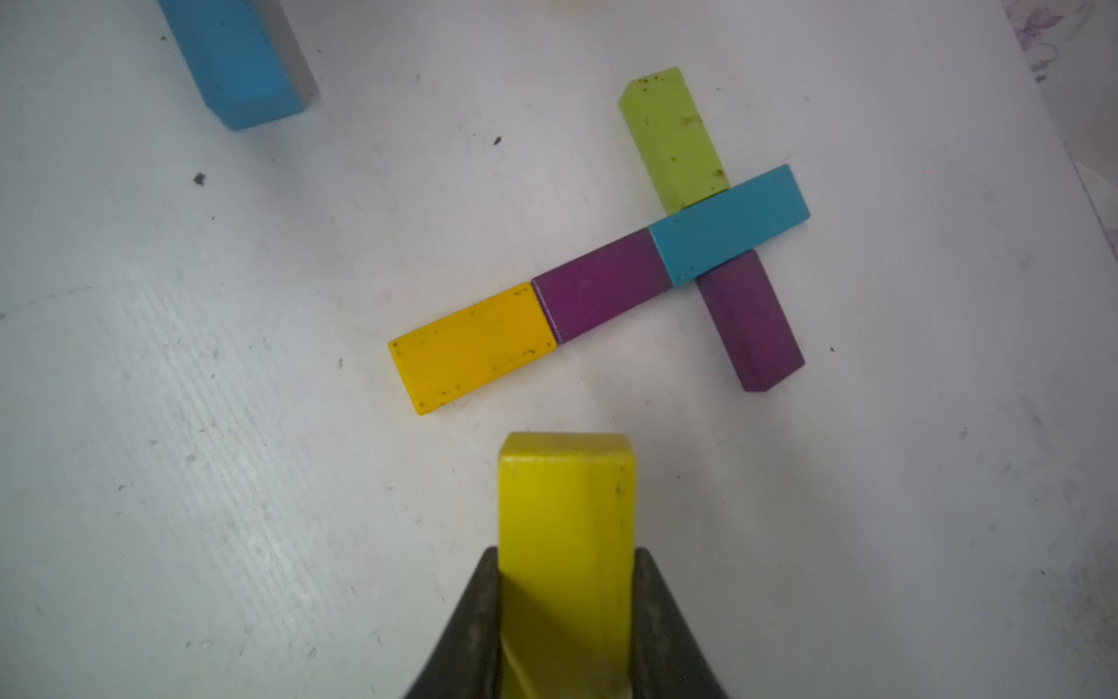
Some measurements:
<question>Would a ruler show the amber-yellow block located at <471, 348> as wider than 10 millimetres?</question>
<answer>Yes.</answer>
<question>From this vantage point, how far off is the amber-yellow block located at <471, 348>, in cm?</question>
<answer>I'd say 16 centimetres.</answer>
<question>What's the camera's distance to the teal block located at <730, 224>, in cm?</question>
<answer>Roughly 20 centimetres from the viewpoint.</answer>
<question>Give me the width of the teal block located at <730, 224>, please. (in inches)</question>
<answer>About 1 inch, judging by the image.</answer>
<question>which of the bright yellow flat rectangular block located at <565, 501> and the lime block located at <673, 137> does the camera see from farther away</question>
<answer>The lime block is more distant.</answer>
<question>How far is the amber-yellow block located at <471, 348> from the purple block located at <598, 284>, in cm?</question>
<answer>6 centimetres</answer>
